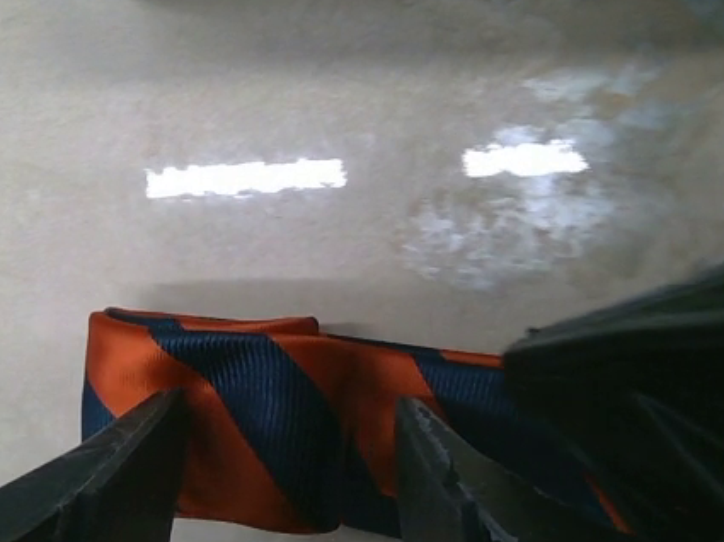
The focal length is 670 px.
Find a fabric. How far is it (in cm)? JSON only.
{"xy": [292, 401], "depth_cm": 13.9}
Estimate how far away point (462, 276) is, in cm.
15.9
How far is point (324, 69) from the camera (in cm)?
16.4
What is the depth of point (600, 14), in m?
0.148
